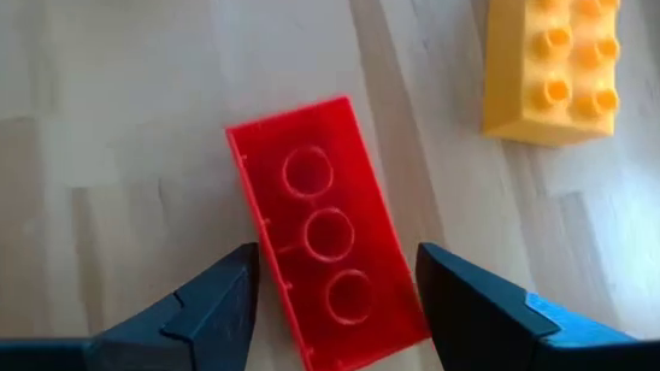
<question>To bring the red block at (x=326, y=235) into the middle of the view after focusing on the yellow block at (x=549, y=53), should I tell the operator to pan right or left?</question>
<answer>left</answer>
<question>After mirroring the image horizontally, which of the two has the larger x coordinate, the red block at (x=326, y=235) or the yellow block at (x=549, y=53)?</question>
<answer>the red block</answer>
